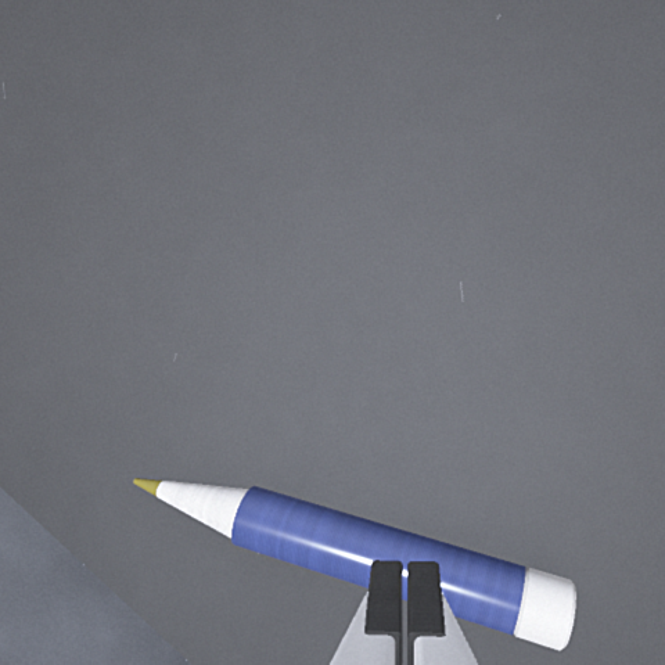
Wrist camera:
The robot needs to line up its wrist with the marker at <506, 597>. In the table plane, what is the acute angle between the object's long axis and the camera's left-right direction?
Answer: approx. 13 deg
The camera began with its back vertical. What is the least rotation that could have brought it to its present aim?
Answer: approx. 73 deg
